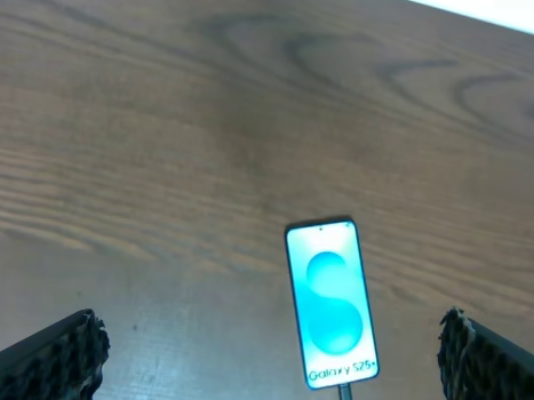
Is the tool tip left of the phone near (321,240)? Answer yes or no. Yes.
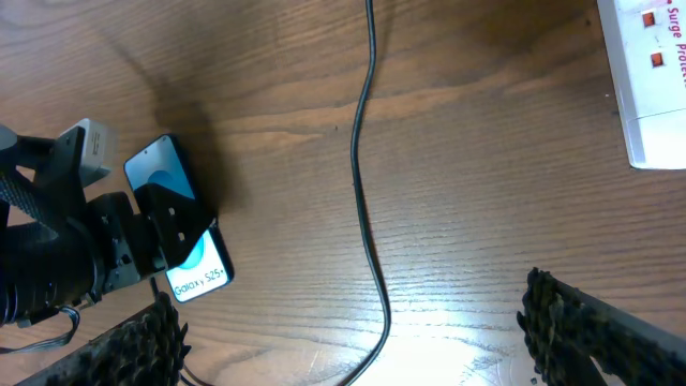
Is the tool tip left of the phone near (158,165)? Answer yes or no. No.
